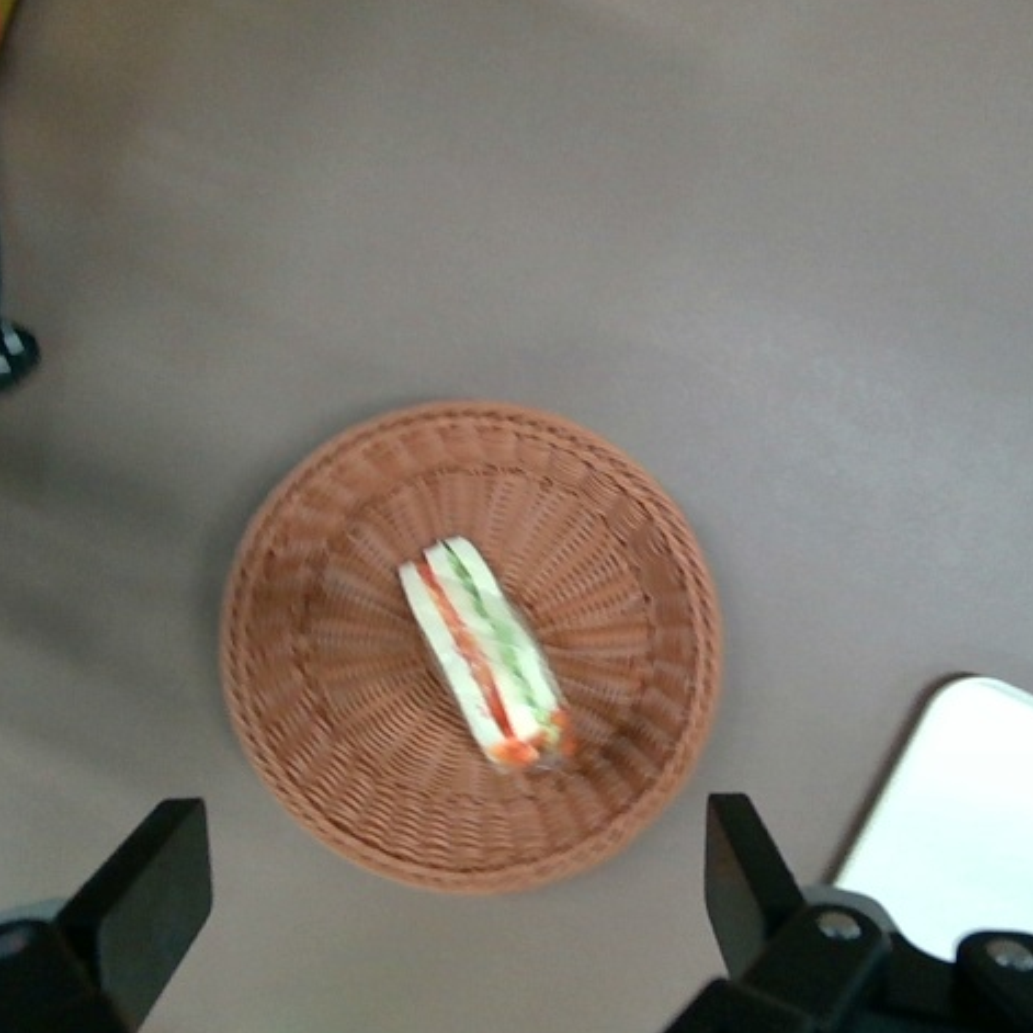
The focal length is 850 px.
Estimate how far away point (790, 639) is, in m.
0.55
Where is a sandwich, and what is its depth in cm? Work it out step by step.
Position in the image: (485, 656)
Endpoints: (445, 677), (530, 636)
Size in pixels = √((530 − 445)² + (677 − 636)²) = 94 px
Actual size ≈ 5.1 cm
Depth = focal length × actual size / size in pixels = 850 × 5.1 / 94 = 46.1 cm
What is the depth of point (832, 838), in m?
0.57
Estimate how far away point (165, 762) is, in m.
0.56
